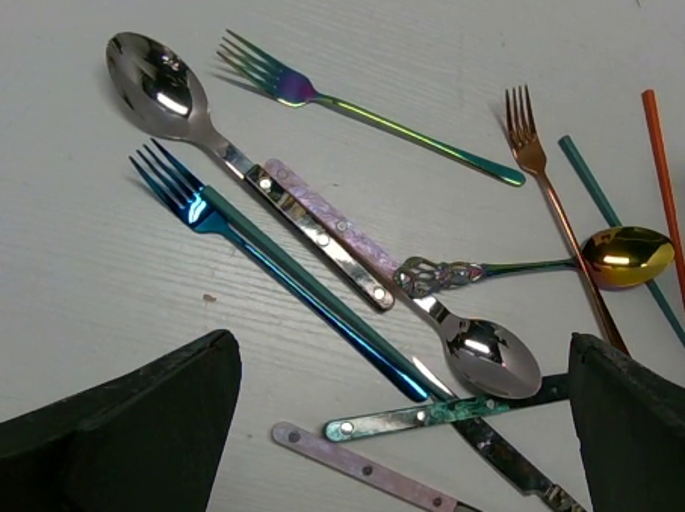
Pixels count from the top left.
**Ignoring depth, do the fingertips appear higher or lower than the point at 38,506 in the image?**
Higher

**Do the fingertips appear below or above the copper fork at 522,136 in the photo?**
Below

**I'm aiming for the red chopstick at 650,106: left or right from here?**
right

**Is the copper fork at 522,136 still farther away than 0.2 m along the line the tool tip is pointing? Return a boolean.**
True

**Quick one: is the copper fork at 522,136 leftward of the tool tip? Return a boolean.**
False

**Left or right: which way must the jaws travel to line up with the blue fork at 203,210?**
left

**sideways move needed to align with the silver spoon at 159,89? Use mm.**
left by 138

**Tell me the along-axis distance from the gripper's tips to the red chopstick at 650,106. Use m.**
0.314

